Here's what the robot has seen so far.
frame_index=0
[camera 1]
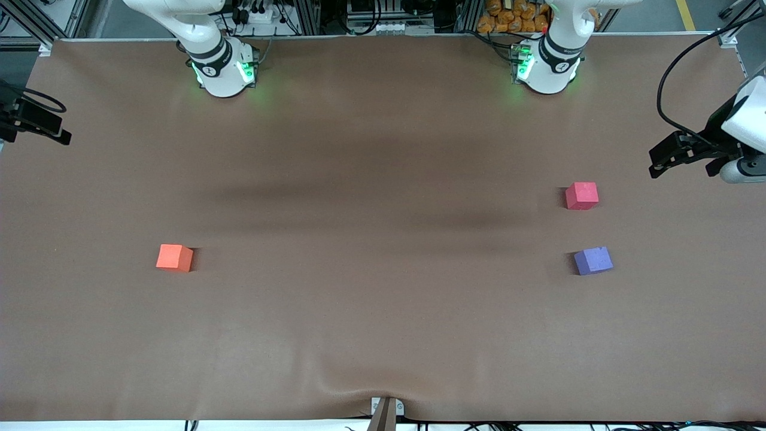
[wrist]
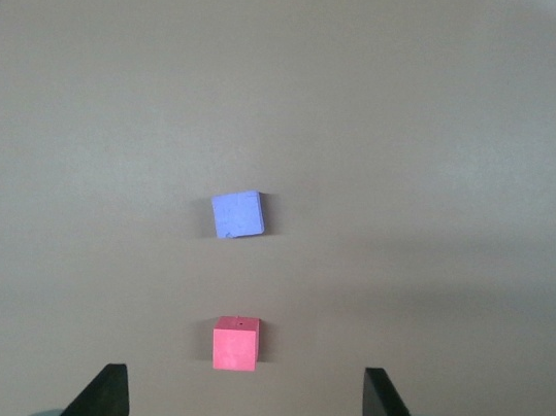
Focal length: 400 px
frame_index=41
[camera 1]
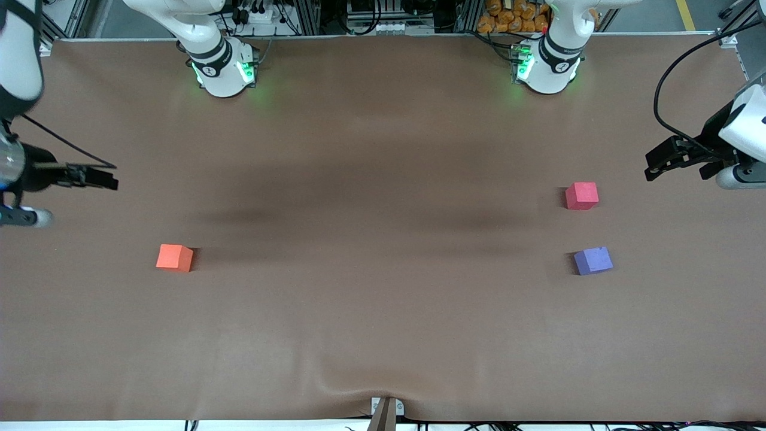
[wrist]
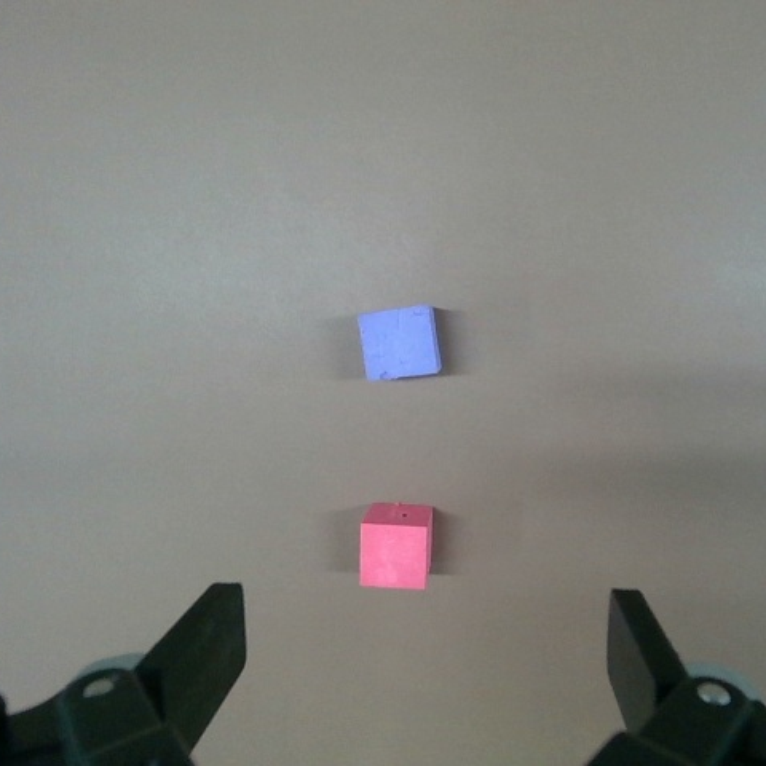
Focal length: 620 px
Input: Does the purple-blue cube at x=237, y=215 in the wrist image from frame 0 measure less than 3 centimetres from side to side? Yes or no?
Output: no
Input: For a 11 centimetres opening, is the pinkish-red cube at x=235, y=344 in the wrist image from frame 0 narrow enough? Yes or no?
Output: yes
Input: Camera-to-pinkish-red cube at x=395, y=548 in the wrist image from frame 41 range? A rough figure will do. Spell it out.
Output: fifty-five centimetres
